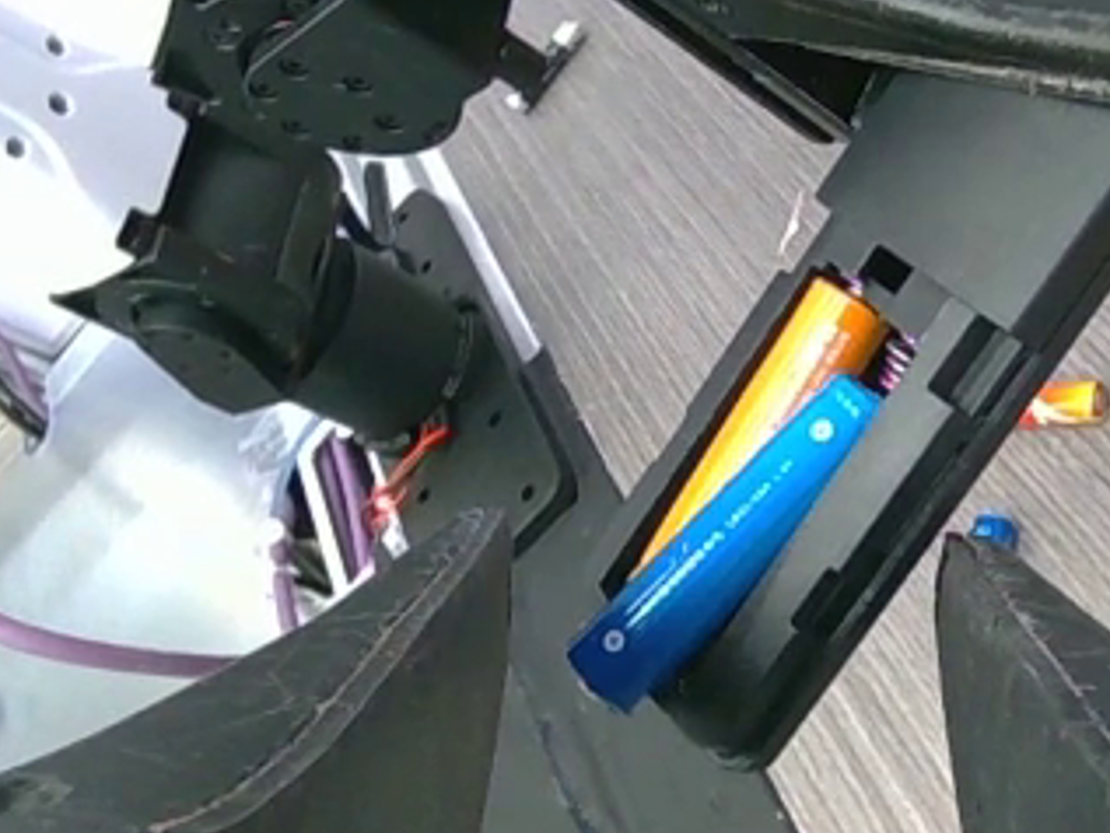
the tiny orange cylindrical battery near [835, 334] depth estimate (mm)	149
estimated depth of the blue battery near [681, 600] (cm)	14
